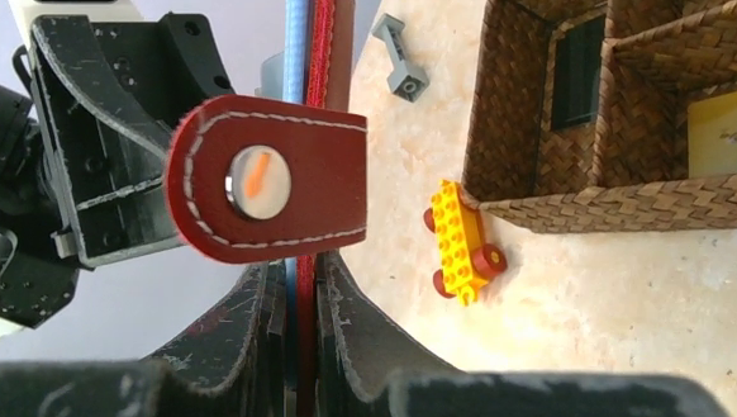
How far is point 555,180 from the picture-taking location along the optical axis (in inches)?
17.58

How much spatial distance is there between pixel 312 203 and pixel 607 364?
338 mm

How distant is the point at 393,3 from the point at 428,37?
0.433ft

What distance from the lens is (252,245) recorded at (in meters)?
0.090

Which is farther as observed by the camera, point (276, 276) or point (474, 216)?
point (474, 216)

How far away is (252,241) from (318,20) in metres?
0.051

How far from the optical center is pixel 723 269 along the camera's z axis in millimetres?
336

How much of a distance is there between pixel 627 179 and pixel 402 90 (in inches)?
13.05

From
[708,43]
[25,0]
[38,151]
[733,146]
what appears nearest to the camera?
[25,0]

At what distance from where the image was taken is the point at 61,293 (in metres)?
0.319

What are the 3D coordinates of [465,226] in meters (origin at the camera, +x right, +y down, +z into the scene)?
(0.081, 0.015, 0.481)

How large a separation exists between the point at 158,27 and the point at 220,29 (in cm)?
54.1

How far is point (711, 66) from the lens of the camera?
13.44 inches

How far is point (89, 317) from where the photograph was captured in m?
0.752

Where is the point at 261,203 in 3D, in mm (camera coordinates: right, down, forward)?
(-18, -1, 90)

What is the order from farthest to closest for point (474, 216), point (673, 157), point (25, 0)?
point (474, 216)
point (673, 157)
point (25, 0)

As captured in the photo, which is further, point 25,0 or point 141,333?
point 141,333

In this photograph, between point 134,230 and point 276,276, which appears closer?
point 276,276

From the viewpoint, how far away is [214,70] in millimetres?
233

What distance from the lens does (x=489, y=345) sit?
45.9cm

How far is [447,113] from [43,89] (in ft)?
1.442

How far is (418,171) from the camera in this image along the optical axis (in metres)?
0.599

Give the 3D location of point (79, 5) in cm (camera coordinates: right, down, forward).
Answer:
(-13.1, -9.1, 23.1)
